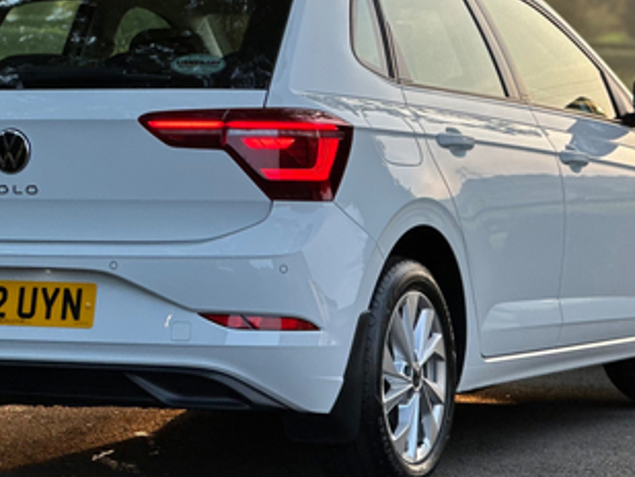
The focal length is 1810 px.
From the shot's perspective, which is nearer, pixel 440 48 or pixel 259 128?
pixel 259 128

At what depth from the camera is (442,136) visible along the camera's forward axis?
614cm

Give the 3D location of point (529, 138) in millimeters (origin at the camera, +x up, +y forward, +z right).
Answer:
(372, 6774, 789)

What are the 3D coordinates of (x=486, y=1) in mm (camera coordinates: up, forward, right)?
(914, 6988, 649)

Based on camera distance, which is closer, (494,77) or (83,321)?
(83,321)

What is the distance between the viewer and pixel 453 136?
6.21 m

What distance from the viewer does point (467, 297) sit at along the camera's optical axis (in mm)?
6300

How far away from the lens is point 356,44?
5.89 m

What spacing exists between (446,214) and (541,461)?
3.89ft

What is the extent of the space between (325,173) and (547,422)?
8.92 ft

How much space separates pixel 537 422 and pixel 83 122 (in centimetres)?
302

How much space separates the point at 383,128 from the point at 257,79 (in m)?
0.49

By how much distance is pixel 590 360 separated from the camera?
23.8 ft

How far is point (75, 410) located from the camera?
7.73 m

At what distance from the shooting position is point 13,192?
5520mm

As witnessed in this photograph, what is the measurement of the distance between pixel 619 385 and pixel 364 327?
2962 mm

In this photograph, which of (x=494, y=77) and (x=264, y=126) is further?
(x=494, y=77)

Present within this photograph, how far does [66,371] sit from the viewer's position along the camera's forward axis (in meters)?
5.46

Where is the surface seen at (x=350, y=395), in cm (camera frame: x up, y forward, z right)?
(-48, 556, 10)

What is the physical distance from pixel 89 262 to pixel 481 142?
5.49ft

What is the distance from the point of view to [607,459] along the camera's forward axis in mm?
6808
